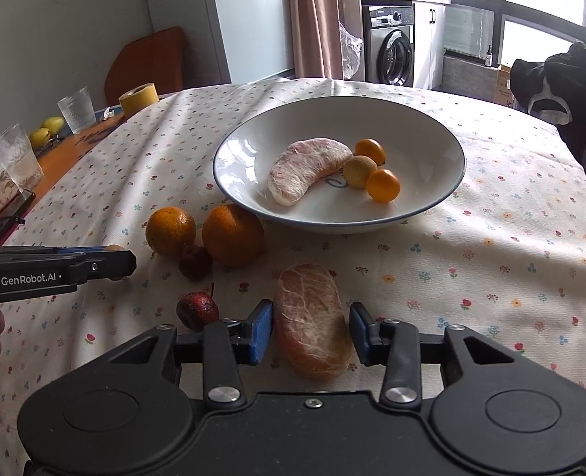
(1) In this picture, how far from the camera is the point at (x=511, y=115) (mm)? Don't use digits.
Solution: three hundred forty millimetres
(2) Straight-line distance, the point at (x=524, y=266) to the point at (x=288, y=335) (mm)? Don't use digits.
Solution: one hundred seventy millimetres
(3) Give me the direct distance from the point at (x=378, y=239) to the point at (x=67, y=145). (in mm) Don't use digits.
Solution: seven hundred one millimetres
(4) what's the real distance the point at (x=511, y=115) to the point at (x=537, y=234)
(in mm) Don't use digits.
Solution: two hundred seventy-six millimetres
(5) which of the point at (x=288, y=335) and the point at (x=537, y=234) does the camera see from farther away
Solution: the point at (x=537, y=234)
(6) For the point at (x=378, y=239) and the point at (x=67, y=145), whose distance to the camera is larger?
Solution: the point at (x=67, y=145)
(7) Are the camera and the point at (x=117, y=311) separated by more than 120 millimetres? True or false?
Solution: true
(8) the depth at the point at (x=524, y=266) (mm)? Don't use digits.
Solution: one hundred sixty-five millimetres
